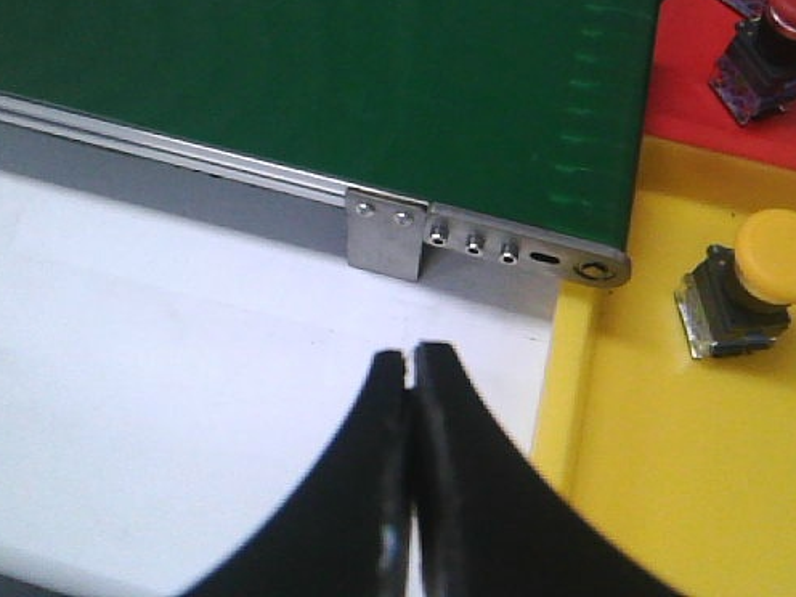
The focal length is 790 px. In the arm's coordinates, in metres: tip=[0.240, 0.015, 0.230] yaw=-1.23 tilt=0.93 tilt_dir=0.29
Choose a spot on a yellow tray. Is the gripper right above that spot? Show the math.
Yellow tray: pixel (764, 472)
Going straight down, the gripper lands at: (395, 588)
Error right in the image ≈ 0.149 m
Error up in the image ≈ 0.040 m
Image right, in the arm's axes = (cos(yaw), sin(yaw)) = (cos(-1.23), sin(-1.23)) = (0.334, -0.942)
Image up, in the arm's axes = (-sin(yaw), cos(yaw)) = (0.942, 0.334)
Move = error right × image right + error up × image up = 0.149 × (0.334, -0.942) + 0.040 × (0.942, 0.334) = (0.087, -0.127) m
Goal = tip + move = (0.240, 0.015) + (0.087, -0.127) = (0.327, -0.112) m
Distance to move = √(0.087² + (-0.127)²) = 0.154 m
Lined up (within 0.02 m)? 0.154 ≥ 0.02, so no
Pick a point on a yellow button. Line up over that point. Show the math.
Yellow button: pixel (787, 259)
Going straight down, the gripper lands at: (395, 588)
Error right in the image ≈ 0.139 m
Error up in the image ≈ 0.097 m
Image right, in the arm's axes = (cos(yaw), sin(yaw)) = (cos(-1.23), sin(-1.23)) = (0.334, -0.942)
Image up, in the arm's axes = (-sin(yaw), cos(yaw)) = (0.942, 0.334)
Move = error right × image right + error up × image up = 0.139 × (0.334, -0.942) + 0.097 × (0.942, 0.334) = (0.138, -0.099) m
Goal = tip + move = (0.240, 0.015) + (0.138, -0.099) = (0.378, -0.084) m
Distance to move = √(0.138² + (-0.099)²) = 0.170 m
Already lined up (within 0.02 m)? 0.170 ≥ 0.02, so no
